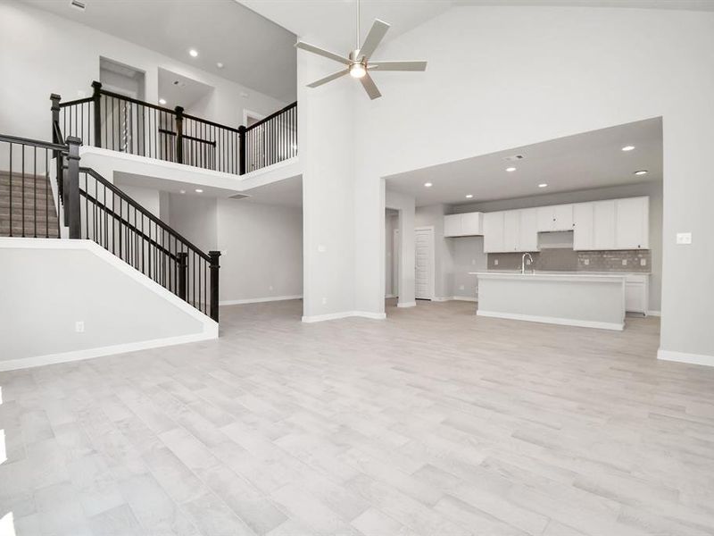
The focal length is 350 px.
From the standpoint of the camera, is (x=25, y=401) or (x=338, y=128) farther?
(x=338, y=128)

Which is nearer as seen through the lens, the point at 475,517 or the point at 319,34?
the point at 475,517

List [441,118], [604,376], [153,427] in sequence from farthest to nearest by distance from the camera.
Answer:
[441,118], [604,376], [153,427]

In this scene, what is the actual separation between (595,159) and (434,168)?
103 inches

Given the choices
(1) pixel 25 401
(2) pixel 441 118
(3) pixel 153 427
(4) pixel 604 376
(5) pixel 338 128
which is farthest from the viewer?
(5) pixel 338 128

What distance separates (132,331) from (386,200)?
5836 mm

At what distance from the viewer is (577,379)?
3308mm

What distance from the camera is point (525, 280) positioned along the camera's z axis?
273 inches

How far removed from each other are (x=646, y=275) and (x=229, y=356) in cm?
848

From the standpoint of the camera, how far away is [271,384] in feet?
10.1

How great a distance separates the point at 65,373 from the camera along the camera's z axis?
3.34 metres

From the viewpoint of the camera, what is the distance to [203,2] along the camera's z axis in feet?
21.8

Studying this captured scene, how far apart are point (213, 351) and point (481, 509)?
11.6 ft

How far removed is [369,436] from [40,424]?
217 cm

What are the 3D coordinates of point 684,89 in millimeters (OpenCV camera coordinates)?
(3465, -1890, 3869)

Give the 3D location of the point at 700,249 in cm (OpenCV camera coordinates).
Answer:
(358, -19, 382)

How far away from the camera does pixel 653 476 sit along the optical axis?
1787 mm

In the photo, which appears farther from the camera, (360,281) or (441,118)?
(360,281)

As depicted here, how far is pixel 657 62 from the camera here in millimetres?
3995

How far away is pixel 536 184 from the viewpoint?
784 cm

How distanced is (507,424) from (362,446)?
1.00 metres

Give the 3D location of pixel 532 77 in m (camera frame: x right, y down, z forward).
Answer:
(2.36, -2.58, 4.86)

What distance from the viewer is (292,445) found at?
204 cm
